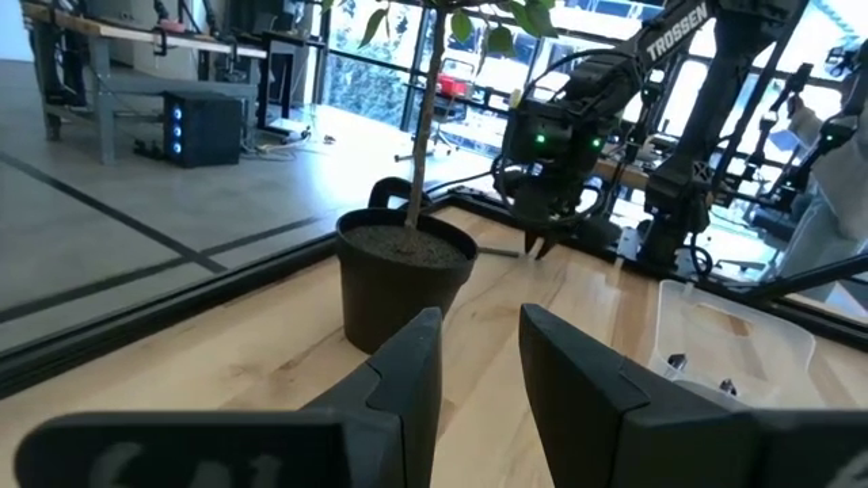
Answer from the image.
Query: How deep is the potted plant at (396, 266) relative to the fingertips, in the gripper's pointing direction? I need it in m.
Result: 0.199 m.
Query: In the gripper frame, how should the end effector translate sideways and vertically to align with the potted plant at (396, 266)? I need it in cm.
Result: Left: 4.1 cm; down: 6.6 cm.
